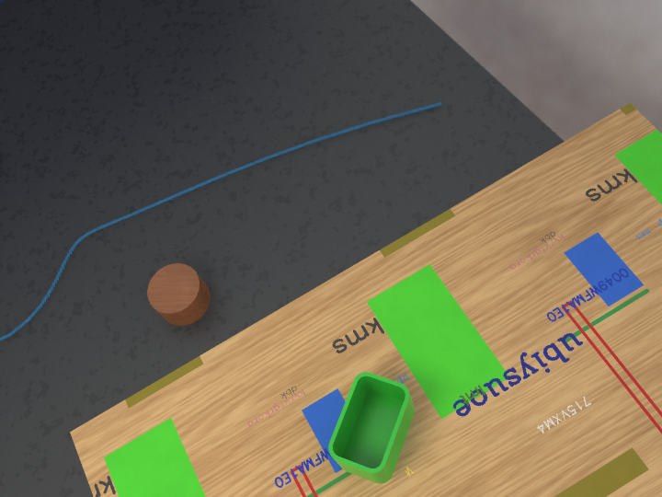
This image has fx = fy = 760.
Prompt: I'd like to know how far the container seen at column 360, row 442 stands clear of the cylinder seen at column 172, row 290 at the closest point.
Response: approx. 17.4cm

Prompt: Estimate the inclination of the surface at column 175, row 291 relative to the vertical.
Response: approx. 90°

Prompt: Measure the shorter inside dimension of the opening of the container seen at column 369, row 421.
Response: approx. 4.1cm

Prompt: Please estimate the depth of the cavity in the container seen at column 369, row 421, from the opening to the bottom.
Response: approx. 4.4cm

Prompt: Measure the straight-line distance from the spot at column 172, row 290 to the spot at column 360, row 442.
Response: approx. 22.2cm

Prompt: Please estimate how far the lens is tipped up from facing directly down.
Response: approx. 29°

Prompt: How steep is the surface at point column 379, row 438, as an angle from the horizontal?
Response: approx. 0°

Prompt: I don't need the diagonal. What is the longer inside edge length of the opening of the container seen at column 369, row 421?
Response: approx. 6.8cm

